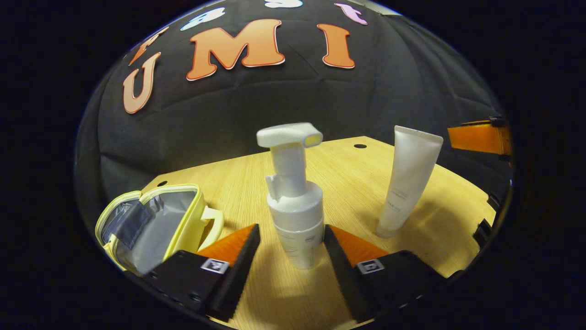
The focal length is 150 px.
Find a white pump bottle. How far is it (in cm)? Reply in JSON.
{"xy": [295, 201], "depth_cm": 9.7}
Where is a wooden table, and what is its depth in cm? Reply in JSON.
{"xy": [348, 183], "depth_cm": 34.2}
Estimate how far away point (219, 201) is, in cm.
32.7
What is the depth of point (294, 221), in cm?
9.8
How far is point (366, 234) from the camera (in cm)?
19.6
